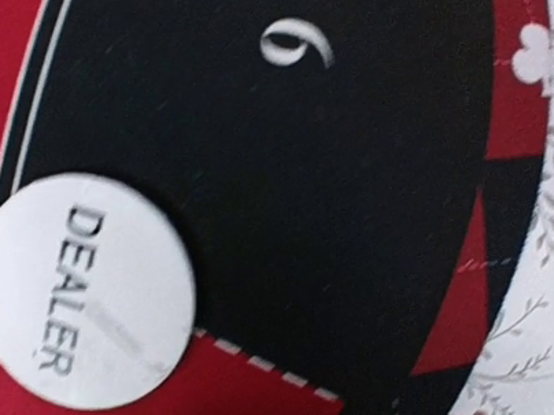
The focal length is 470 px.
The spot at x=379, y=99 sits 8.8 cm from the camera.
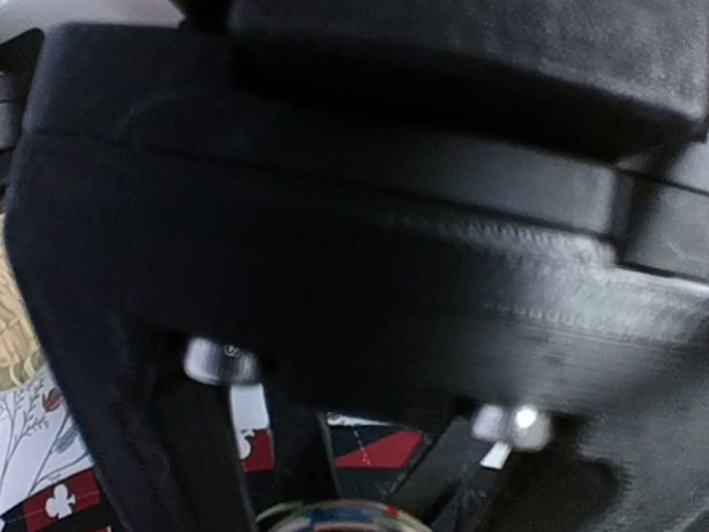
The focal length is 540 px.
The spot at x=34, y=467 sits 19.8 cm from the camera.
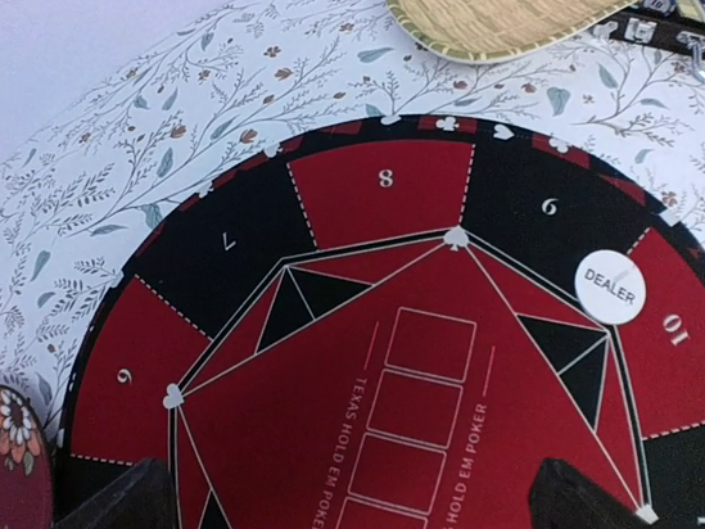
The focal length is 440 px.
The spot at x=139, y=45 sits 42.0 cm from the camera.
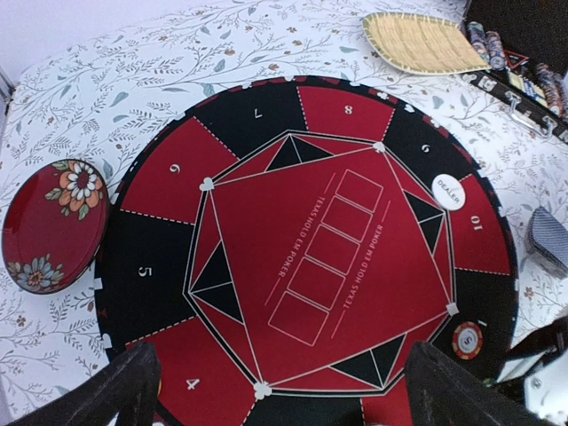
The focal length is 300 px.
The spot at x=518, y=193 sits 33.9 cm from the camera.
